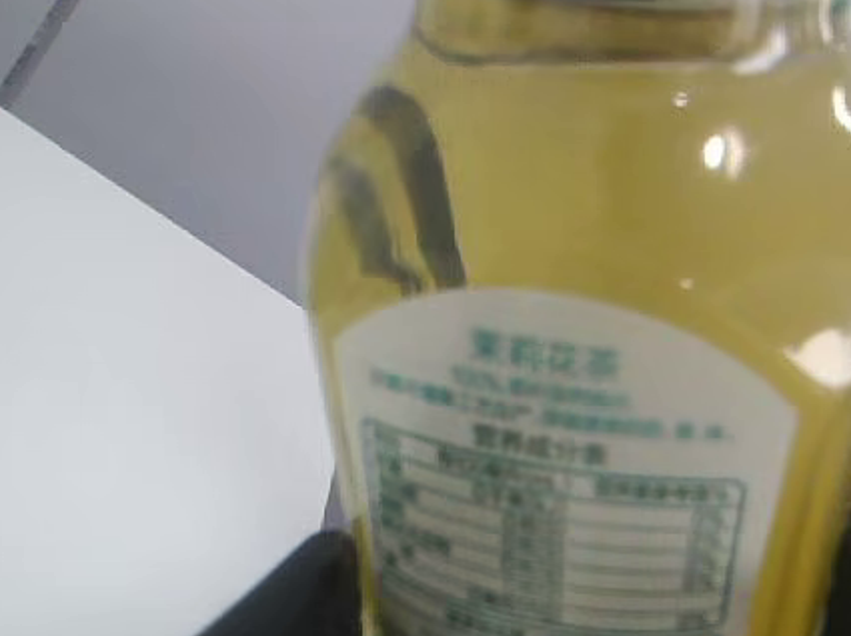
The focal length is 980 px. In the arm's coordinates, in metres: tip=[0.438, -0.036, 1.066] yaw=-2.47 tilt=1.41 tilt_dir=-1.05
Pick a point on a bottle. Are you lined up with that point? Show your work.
Bottle: at (617, 193)
Where the gripper would land if lowered vertically: below the picture
Error right in the picture ≈ -0.040 m
Error up in the picture ≈ -0.008 m, after correcting for the viewing angle (in raw pixels, the point is above the landing spot)
Picture right, in the arm's axes = (cos(yaw), sin(yaw)) = (cos(-2.47), sin(-2.47)) = (-0.783, -0.622)
Picture up, in the arm's axes = (-sin(yaw), cos(yaw)) = (0.622, -0.783)
Move = error right · picture right + error up · picture up = -0.040 · (-0.783, -0.622) + (-0.008) · (0.622, -0.783) = (0.026, 0.031) m
Target = tip + move = (0.438, -0.036) + (0.026, 0.031) = (0.464, -0.005) m
Length of the move = √(0.026² + 0.031²) = 0.040 m
Lined up (within 0.02 m)? 0.040 ≥ 0.02, so no
